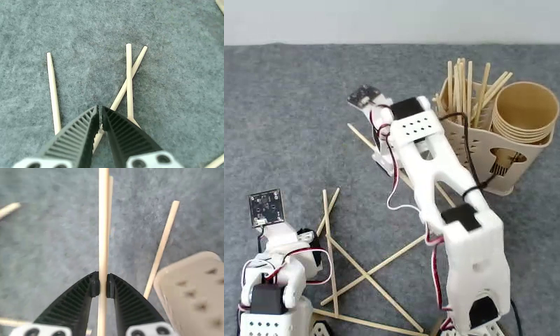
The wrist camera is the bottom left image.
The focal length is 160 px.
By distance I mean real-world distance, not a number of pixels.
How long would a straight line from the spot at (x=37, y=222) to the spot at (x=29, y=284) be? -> About 0.074 meters.
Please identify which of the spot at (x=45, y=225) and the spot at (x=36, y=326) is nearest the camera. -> The spot at (x=36, y=326).
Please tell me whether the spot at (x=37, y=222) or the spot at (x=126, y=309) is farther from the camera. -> The spot at (x=37, y=222).
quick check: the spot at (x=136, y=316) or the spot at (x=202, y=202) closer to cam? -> The spot at (x=136, y=316).
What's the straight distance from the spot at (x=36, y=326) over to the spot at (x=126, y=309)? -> About 0.047 meters.
